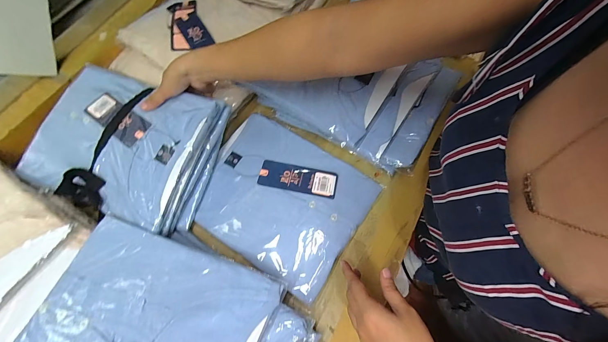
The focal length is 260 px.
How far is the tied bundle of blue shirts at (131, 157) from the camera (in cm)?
40.9
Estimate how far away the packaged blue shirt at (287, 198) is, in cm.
41.2
